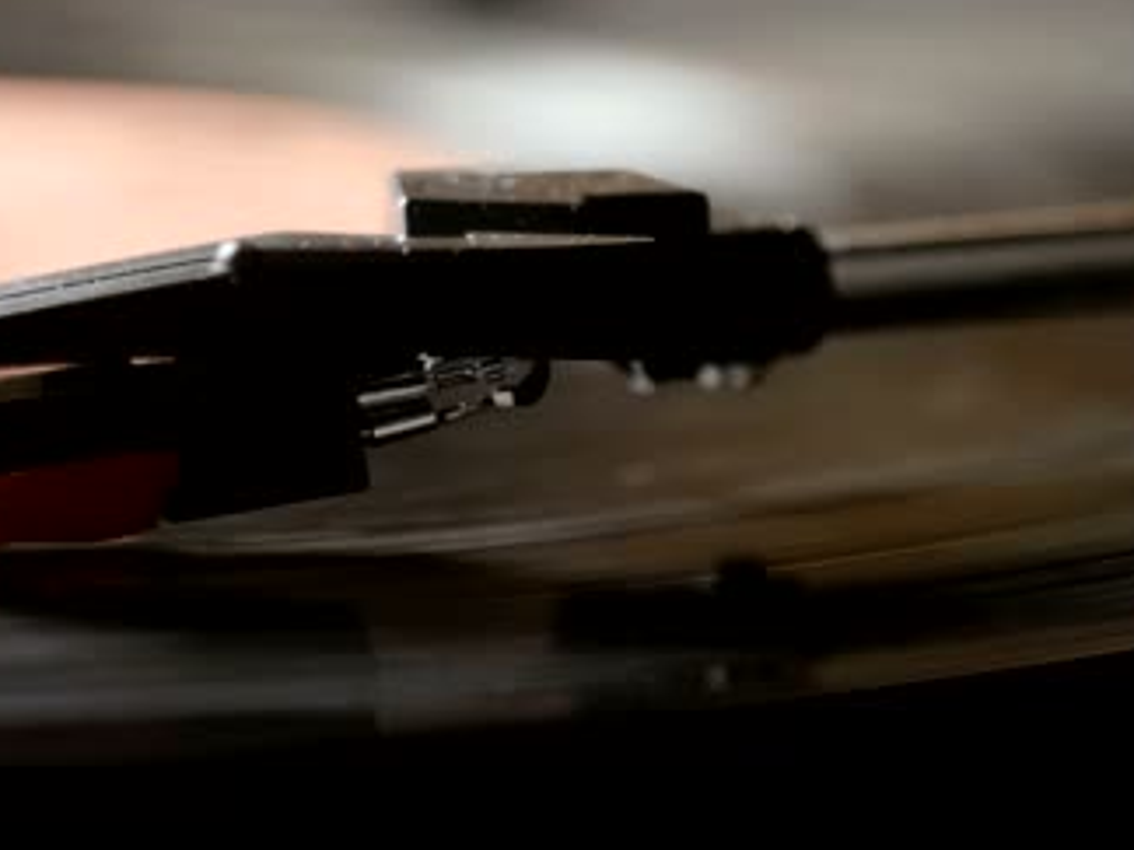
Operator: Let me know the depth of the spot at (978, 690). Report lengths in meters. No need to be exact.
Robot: Approximately 0.20 m.
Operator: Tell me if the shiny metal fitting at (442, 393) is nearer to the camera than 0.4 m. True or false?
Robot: true
